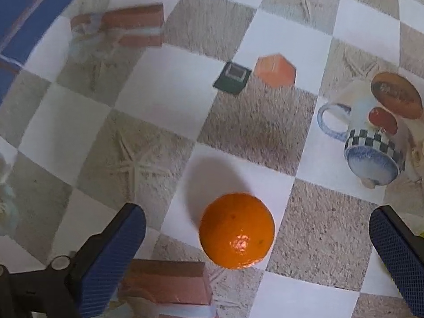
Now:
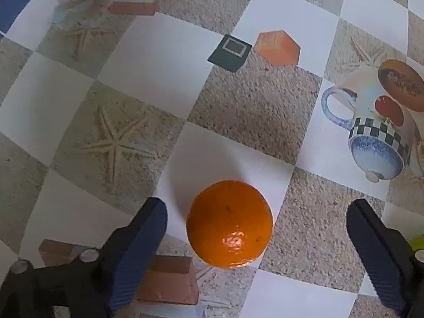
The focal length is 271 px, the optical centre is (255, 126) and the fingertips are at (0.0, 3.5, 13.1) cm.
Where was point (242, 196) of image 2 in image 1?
[246, 205]
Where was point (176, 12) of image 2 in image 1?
[181, 42]
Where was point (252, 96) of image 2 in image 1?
[254, 117]
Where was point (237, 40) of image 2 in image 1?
[238, 66]
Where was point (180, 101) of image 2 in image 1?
[189, 124]
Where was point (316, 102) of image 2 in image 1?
[312, 119]
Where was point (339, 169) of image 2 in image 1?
[337, 178]
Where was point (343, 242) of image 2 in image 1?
[343, 244]
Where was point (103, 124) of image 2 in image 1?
[121, 147]
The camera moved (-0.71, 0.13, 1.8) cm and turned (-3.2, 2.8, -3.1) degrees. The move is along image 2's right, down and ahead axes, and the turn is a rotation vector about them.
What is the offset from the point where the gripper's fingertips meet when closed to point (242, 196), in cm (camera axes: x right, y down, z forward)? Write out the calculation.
Match in image 1: (246, 205)
Lens distortion: small
With the camera's turn undone = (246, 205) rotated by (3.2, -2.8, 3.1) degrees = (229, 188)
Disparity in x = 229 - 242 = -13 px
Pixels from centre = 229 - 255 = -26 px
Depth = (focal length · move right - pixels from centre · move ahead) / disparity = (271 · (-0.71) - (-26) · 1.8) / (-13) = (-192.41 - (-46.8)) / (-13) = -145.61 / (-13) = 11.2 cm
Right of the camera = (x - centre x) · depth / focal length = (242 - 255) · 11.2 / 271 = -0.5 cm
Down from the camera = (y - centre y) · depth / focal length = (196 - 126) · 11.2 / 271 = 2.9 cm
From the fingertips = (right, down, depth) - fingertips = (-0.5, 2.9, 11.2) - (0.0, 3.5, 13.1) = (-0.5, -0.6, -1.9) cm
Would closing now pinch that exact spot? yes
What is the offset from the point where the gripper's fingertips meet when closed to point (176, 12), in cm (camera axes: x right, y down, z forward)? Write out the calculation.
Match in image 1: (181, 42)
Lens distortion: too large to triangulate
Depth ≈ 16.7 cm
Right of the camera ≈ -5.4 cm
Down from the camera ≈ -7.8 cm
From the fingertips = (right, down, depth) - fingertips = (-5.4, -7.8, 16.7) - (0.0, 3.5, 13.1) = (-5.4, -11.3, 3.6) cm
Would closing now pinch that exact spot? no
